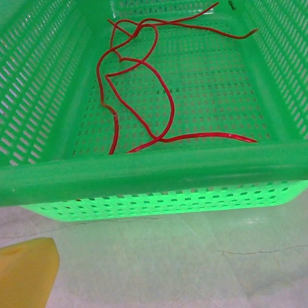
Seen from the wrist camera, the green basket @ <169, 168> sits off the gripper axis vertically, at 32 millimeters up.
The lateral move that lines the hand up with the green basket @ <169, 168> is 5 millimeters to the left.
